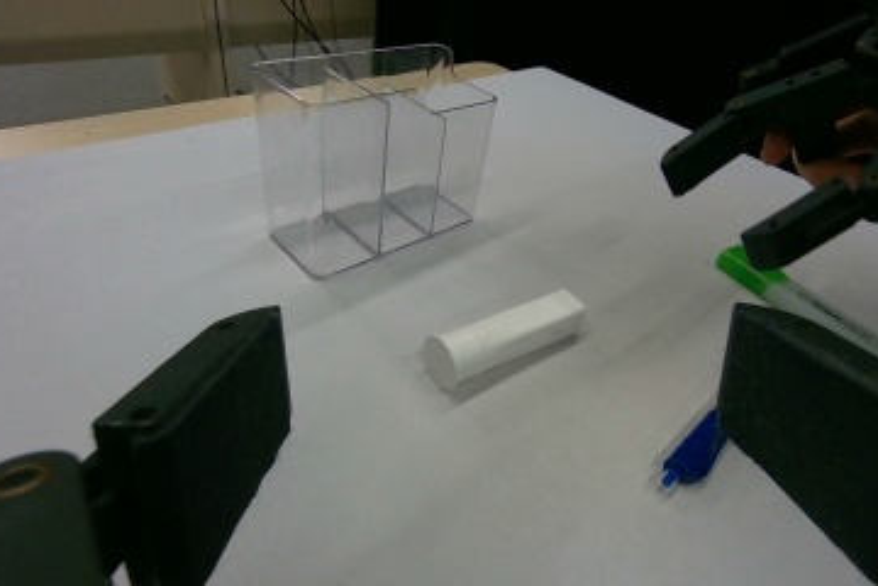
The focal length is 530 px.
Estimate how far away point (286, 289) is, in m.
0.289
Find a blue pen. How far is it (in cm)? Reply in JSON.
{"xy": [688, 465], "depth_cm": 22.7}
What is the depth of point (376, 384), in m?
0.247
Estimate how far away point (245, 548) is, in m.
0.182
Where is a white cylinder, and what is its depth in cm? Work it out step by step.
Pixel: (493, 340)
Edge pixels: (495, 315), (514, 357)
Span in the image = √((514 − 495)² + (357 − 315)²) = 46 px
Real span ≈ 2.3 cm
Depth = focal length × real span / span in the image = 530 × 2.3 / 46 = 26.5 cm
